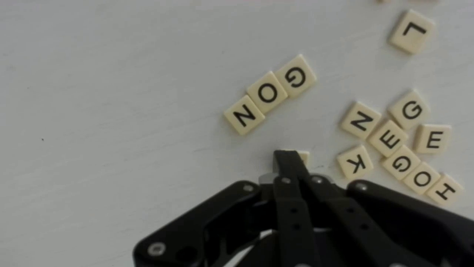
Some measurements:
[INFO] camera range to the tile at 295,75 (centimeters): 16
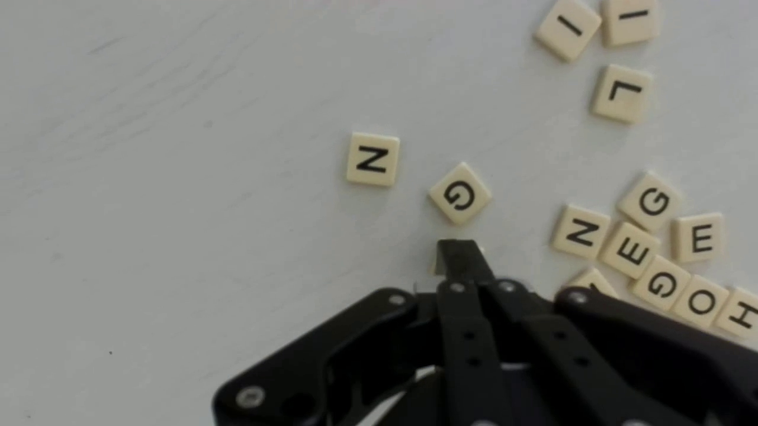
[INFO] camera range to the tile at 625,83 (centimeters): 17
